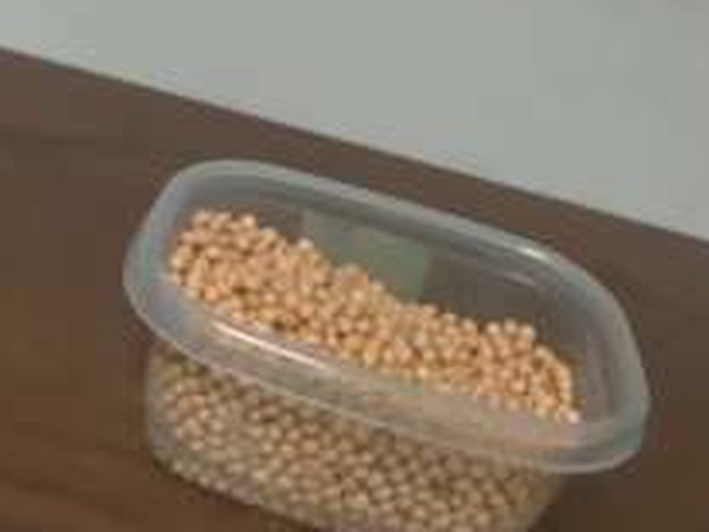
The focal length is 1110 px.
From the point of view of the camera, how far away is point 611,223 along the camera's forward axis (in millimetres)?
641

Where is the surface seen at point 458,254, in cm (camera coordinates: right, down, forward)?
(3.5, -0.4, 40.7)

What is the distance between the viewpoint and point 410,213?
0.406 metres

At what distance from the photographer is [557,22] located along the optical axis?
23.54 inches

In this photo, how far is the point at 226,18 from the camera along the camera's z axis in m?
0.594

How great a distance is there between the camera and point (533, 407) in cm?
35.5

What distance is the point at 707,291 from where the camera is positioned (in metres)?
0.600

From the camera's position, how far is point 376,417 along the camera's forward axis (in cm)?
30.9

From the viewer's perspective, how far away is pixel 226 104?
0.618 m

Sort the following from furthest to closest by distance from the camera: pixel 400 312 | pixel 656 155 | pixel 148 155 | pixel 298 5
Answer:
pixel 656 155 → pixel 298 5 → pixel 148 155 → pixel 400 312

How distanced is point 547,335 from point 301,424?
0.353 ft

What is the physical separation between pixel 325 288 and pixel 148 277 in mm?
75

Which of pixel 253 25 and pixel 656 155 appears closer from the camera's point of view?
pixel 253 25

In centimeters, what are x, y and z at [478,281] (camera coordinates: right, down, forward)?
(4.2, 0.5, 40.9)

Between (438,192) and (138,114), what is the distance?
0.164m

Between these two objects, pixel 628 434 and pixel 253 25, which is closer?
pixel 628 434

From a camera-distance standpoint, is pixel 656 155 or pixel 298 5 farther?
pixel 656 155

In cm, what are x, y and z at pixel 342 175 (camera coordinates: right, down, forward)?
(-0.8, -4.7, 58.8)

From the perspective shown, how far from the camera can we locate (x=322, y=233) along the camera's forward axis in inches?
15.77

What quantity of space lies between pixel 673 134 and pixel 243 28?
0.236 meters

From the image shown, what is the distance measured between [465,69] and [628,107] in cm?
8.8

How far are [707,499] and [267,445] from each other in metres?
0.192

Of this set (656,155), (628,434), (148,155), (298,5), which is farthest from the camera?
(656,155)
